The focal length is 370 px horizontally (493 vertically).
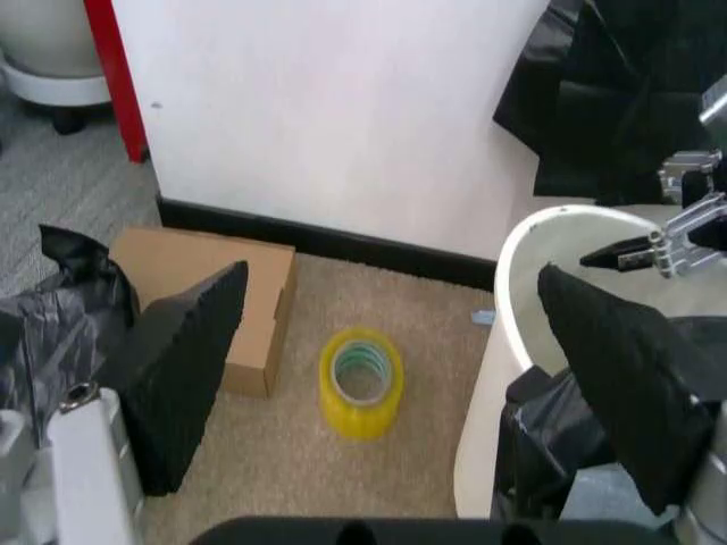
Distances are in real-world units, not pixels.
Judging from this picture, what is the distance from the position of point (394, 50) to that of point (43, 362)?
0.516 metres

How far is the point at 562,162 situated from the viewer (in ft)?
1.578

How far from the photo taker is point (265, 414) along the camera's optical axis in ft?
1.731

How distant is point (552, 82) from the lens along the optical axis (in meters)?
0.453

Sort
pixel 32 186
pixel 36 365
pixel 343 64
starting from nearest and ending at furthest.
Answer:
pixel 36 365 < pixel 343 64 < pixel 32 186

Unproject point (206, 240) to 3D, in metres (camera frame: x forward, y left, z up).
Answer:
(0.627, 0.266, 0.044)

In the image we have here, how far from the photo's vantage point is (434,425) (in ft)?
1.778

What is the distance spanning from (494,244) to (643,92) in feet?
0.901

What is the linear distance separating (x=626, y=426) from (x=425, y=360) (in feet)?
1.725

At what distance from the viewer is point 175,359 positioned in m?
0.085

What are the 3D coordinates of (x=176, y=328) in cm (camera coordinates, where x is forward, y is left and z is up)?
(8.7, 4.4, -1.0)

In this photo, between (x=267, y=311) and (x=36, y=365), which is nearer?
(x=36, y=365)

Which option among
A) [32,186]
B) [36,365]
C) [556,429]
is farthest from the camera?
[32,186]

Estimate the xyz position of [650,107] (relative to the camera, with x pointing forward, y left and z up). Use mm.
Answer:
(440, -347, 151)

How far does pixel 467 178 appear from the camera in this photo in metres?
0.597

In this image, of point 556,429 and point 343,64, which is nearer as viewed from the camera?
point 556,429

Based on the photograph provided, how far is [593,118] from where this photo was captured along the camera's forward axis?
0.451 m

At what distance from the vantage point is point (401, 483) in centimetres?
49.0

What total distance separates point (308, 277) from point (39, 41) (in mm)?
558

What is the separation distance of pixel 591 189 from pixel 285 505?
0.510 m

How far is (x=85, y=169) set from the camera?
81.8cm

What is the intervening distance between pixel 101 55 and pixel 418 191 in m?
0.647
